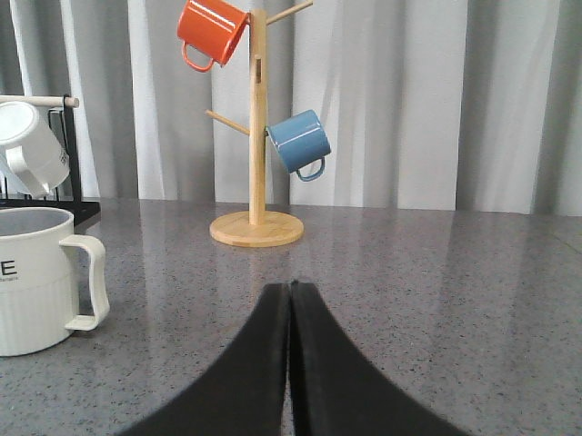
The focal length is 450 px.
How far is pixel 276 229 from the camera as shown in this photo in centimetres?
61.3

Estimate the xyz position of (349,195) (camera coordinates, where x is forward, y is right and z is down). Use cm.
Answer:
(77.3, 10.6, -2.0)

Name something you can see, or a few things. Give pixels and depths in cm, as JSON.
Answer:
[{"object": "cup", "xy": [41, 277], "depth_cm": 33.6}]

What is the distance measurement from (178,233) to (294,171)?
0.182m

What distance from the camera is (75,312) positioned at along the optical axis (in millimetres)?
376

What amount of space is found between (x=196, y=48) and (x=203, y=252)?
256 mm

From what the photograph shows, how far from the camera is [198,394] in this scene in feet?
0.215

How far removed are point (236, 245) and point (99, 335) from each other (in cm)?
23.0

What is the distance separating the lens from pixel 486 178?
74.7 centimetres

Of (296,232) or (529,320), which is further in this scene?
(296,232)

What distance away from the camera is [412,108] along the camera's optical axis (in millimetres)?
720

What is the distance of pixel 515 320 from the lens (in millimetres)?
415

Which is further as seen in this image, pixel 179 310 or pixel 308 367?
pixel 179 310

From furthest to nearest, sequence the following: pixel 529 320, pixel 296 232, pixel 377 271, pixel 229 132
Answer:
pixel 229 132, pixel 296 232, pixel 377 271, pixel 529 320

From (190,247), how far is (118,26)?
1.403 ft

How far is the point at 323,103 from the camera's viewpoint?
0.727 meters

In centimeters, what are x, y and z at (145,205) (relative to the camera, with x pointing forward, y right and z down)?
(74.7, -23.8, -0.3)

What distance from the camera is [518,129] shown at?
0.710 metres
